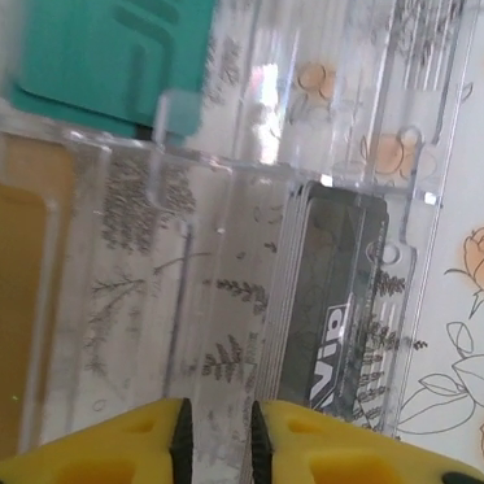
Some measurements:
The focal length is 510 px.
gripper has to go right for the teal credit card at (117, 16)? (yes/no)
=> no
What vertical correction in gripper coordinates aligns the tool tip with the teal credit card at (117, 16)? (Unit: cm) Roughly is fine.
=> up: 7cm
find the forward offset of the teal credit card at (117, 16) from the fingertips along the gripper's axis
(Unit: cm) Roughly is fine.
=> ~5cm
